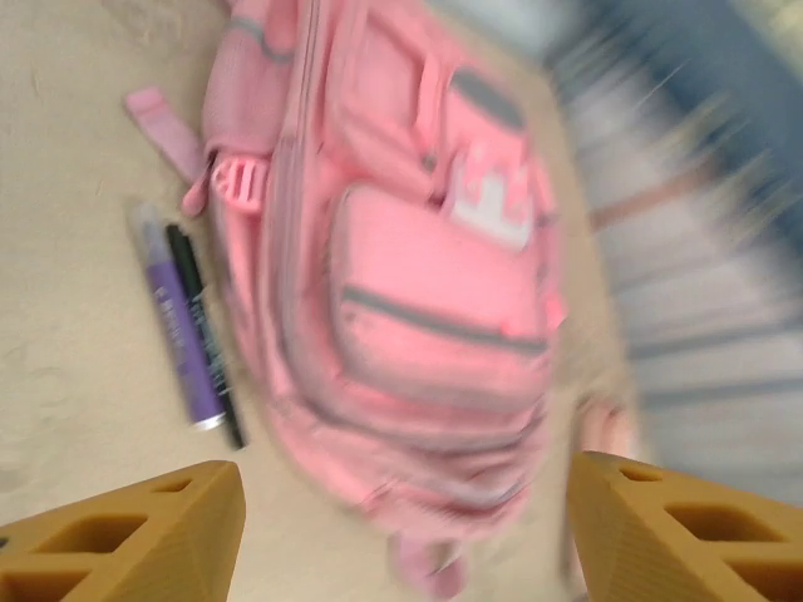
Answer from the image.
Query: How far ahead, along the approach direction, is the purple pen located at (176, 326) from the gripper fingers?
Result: approx. 17.4 cm
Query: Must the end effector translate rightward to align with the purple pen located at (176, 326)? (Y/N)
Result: N
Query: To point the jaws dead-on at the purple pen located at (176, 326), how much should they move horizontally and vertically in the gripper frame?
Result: left 13.1 cm; down 6.4 cm
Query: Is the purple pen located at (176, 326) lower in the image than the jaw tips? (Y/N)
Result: N
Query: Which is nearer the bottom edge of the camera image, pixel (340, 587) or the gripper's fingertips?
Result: pixel (340, 587)
